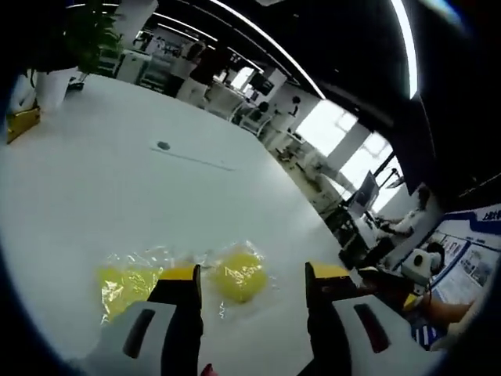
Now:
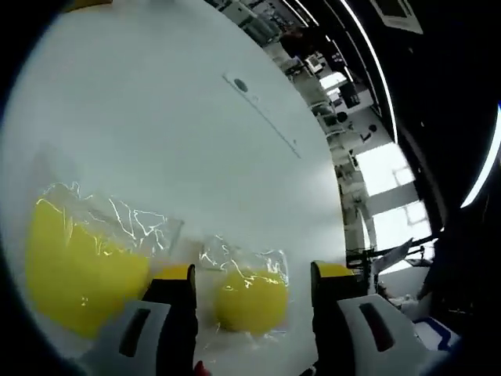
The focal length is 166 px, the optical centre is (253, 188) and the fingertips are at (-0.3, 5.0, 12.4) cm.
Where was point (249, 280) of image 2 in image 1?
[235, 270]
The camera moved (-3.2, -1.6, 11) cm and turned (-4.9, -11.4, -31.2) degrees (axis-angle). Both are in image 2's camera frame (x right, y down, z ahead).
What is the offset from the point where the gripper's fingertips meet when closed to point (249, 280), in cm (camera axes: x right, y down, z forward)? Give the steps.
Same point in image 1: (235, 270)
Lens distortion: too large to triangulate
Estimated depth ≈ 13.7 cm
Right of the camera ≈ -0.4 cm
Down from the camera ≈ 8.6 cm
Offset = (right, down, depth) - fingertips = (-0.4, 8.6, 13.7) - (-0.3, 5.0, 12.4) = (-0.1, 3.6, 1.3) cm
Between the fingers? no
